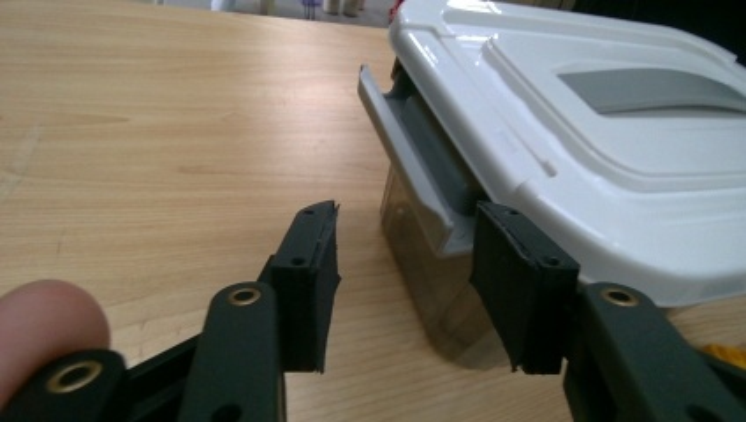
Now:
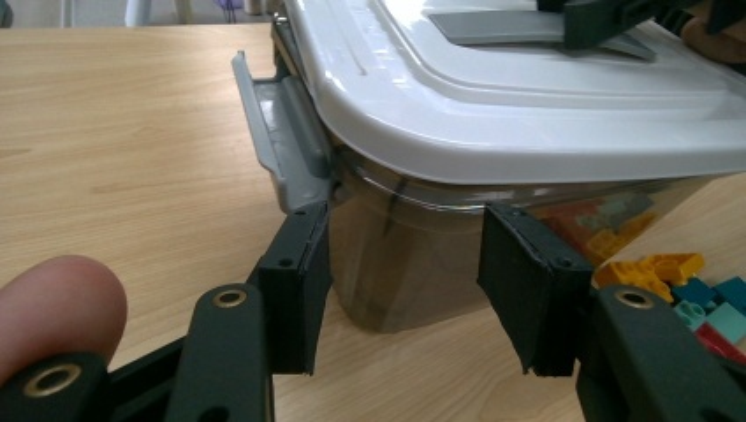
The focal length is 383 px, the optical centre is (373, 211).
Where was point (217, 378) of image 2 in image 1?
on the gripper
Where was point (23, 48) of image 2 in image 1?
[135, 21]
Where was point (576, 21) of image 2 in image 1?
moved
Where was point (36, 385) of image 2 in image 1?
on the gripper
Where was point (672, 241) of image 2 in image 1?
out of view
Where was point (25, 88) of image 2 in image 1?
[131, 60]
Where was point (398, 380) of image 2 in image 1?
out of view
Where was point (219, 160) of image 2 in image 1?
[301, 158]
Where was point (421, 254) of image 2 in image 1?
hidden
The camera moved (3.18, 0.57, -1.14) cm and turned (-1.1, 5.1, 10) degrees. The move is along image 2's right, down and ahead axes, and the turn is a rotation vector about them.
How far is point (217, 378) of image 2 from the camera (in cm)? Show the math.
In image 1: it moves with the camera, so can't triangulate
Depth by eye ≈ 4.8 cm
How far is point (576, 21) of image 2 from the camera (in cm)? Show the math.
In image 1: it moved, so can't triangulate
Depth by eye ≈ 16.2 cm
